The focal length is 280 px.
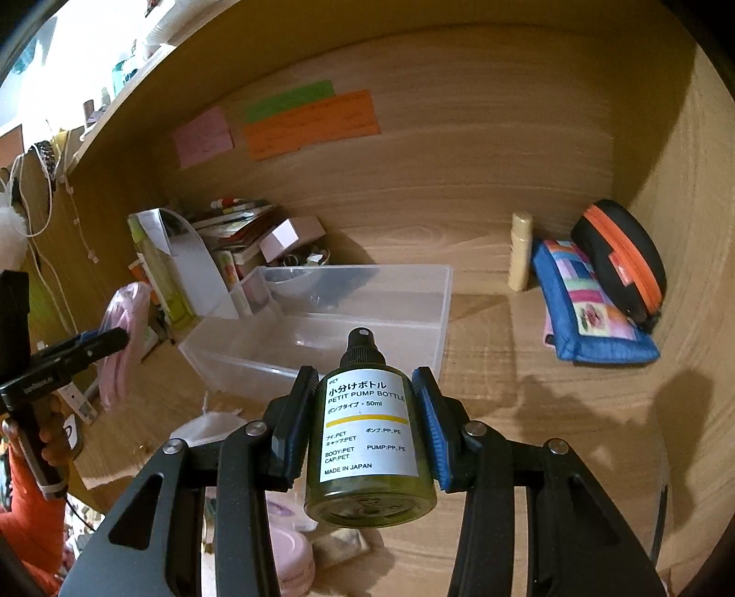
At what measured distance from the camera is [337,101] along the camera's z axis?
0.990ft

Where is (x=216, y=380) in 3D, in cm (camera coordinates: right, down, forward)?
(-16.5, 8.5, 28.3)

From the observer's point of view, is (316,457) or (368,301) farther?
(368,301)

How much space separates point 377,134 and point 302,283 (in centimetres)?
22.0

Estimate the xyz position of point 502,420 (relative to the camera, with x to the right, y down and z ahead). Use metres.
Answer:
(0.120, 0.099, 0.208)

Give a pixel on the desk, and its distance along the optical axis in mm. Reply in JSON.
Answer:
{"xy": [528, 367], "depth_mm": 244}

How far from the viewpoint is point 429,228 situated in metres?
0.380

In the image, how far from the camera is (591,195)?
262 millimetres

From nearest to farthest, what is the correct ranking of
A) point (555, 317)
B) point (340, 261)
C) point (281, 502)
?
point (281, 502), point (555, 317), point (340, 261)

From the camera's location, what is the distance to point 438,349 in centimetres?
19.6

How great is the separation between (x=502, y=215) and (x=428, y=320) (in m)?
0.175

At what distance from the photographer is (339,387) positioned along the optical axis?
94 mm

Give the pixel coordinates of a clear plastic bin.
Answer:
(321, 321)

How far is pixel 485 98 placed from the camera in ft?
0.809

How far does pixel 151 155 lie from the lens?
0.413m

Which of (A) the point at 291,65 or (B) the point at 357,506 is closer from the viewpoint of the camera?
(B) the point at 357,506

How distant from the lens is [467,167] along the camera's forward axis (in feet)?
1.023

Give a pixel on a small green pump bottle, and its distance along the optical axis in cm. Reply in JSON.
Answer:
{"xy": [367, 427], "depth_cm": 7.7}

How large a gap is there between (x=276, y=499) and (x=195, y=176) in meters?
0.535

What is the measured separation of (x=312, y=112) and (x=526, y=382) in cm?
41.5
